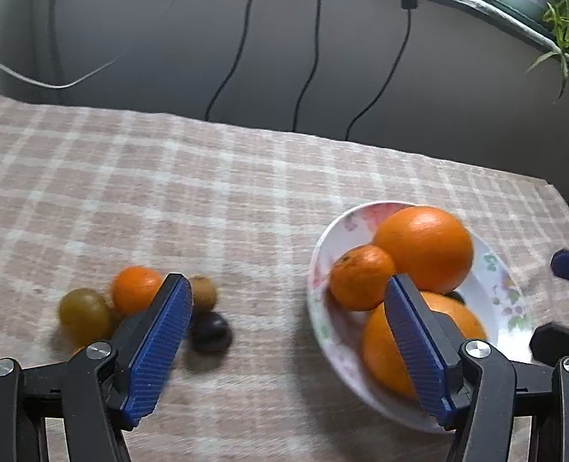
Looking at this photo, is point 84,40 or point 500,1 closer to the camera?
point 84,40

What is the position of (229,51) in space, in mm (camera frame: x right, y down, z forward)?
(-72, -226, 405)

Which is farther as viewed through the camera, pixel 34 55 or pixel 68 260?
pixel 34 55

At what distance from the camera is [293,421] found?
0.582 ft

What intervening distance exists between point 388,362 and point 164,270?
0.15 meters

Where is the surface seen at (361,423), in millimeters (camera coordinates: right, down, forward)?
(44, 114, 183)

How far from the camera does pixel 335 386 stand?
0.648ft

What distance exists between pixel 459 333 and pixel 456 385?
0.02 meters

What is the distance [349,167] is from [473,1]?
1.024ft

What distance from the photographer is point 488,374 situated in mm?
67

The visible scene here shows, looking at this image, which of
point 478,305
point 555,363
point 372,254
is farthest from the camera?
point 478,305

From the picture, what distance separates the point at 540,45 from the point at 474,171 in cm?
26.4

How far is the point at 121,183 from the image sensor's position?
25.4 cm

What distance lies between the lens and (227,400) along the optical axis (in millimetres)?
178

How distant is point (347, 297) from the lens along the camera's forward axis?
195mm

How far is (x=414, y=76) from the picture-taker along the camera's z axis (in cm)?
44.5

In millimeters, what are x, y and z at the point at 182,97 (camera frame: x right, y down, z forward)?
(-142, -182, 451)

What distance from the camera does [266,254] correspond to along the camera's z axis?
251 millimetres

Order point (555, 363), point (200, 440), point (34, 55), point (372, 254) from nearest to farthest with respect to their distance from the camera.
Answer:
point (555, 363), point (200, 440), point (372, 254), point (34, 55)

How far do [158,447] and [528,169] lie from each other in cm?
76.2

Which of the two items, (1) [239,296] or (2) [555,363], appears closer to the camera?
(2) [555,363]

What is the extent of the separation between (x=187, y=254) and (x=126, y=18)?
1.102 feet

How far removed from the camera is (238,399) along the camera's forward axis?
0.591 feet
